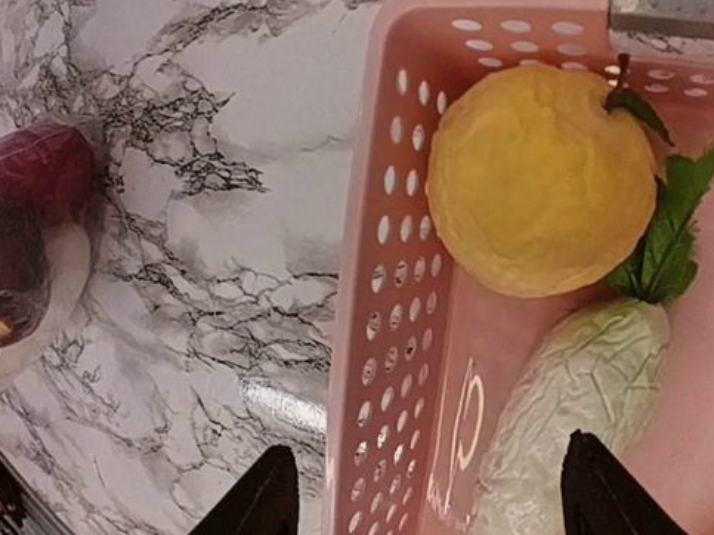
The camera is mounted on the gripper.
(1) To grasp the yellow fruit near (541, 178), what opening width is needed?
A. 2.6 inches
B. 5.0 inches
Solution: A.
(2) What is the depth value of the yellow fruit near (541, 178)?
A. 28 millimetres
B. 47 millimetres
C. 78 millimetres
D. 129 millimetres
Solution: D.
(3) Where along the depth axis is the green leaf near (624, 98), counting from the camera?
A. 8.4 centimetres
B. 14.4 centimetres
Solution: B.
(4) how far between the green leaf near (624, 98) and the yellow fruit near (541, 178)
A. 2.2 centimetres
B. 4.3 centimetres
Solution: B.
